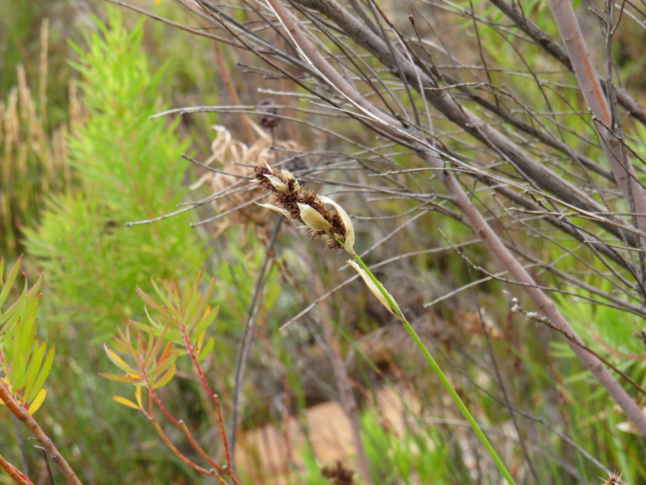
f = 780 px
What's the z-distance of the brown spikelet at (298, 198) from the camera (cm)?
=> 35.7 cm.
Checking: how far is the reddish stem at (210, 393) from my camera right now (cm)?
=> 40.7 cm.
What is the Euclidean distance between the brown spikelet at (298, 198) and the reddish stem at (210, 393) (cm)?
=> 12.0 cm.
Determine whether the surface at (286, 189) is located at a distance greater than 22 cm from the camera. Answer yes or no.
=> Yes.
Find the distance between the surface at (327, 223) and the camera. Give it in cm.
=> 35.5 cm.
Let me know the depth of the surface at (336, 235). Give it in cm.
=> 36.5 cm.
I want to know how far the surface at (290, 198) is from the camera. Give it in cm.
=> 36.0 cm.
